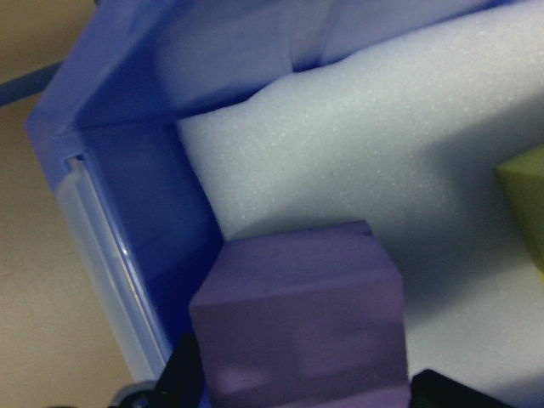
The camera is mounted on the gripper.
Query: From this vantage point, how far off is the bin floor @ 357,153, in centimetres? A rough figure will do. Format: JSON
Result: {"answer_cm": 17}
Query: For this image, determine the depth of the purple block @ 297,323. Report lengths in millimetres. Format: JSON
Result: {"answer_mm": 121}
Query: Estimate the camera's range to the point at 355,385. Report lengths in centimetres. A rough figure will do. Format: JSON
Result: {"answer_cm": 13}
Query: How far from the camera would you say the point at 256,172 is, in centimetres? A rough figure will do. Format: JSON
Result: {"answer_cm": 17}
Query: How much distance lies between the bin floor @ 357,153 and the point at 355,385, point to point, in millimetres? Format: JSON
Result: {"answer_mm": 89}
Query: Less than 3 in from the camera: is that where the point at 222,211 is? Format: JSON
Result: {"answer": false}
